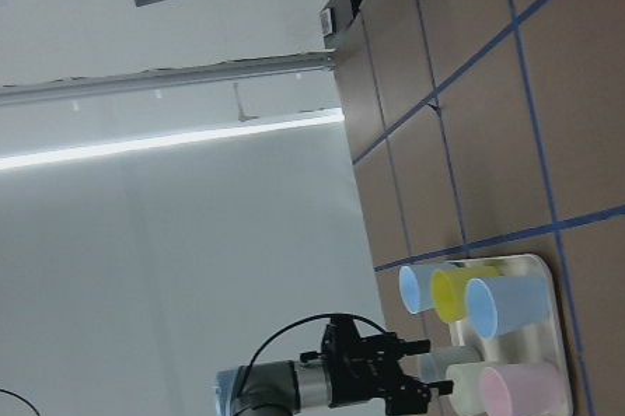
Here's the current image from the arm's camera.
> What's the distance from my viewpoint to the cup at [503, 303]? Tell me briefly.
Its depth is about 30.3 inches.
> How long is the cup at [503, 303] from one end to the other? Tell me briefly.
I'd guess 3.8 inches.
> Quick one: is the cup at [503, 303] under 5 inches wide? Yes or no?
yes
